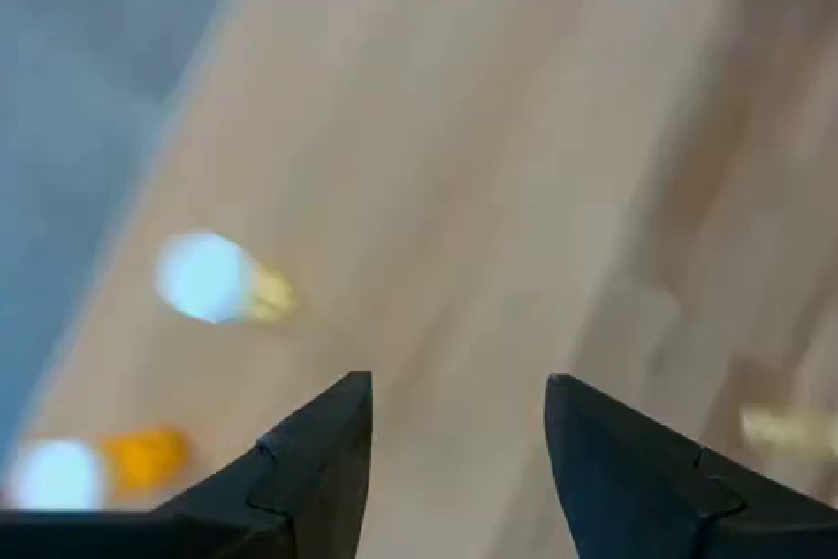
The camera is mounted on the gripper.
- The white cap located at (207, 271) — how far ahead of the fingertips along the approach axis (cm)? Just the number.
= 7.0
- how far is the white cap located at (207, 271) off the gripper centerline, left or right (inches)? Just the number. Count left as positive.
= +2.9
